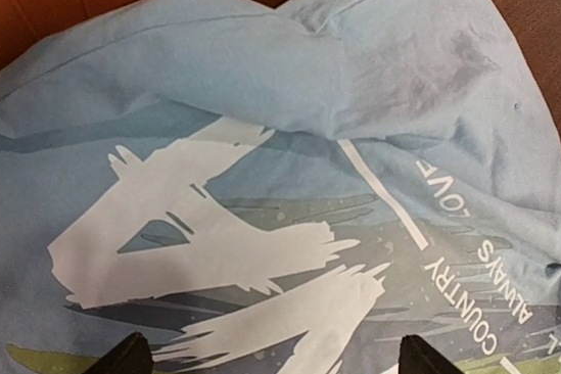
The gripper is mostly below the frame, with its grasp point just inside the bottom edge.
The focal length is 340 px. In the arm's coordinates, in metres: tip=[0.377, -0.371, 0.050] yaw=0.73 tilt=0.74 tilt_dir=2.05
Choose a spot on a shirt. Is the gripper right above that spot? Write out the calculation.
Shirt: at (242, 179)
Where the gripper would land: (254, 336)
Error right in the image ~ -0.006 m
Error up in the image ~ 0.065 m
Image right, in the arm's axes = (cos(yaw), sin(yaw)) = (cos(0.73), sin(0.73)) = (0.745, 0.667)
Image up, in the arm's axes = (-sin(yaw), cos(yaw)) = (-0.667, 0.745)
Move = error right * image right + error up * image up = -0.006 * (0.745, 0.667) + 0.065 * (-0.667, 0.745) = (-0.048, 0.044) m
Target = tip + move = (0.377, -0.371) + (-0.048, 0.044) = (0.329, -0.327) m
Distance to move = sqrt((-0.048)**2 + 0.044**2) = 0.065 m
Lined up (within 0.02 m)? 0.065 >= 0.02, so no
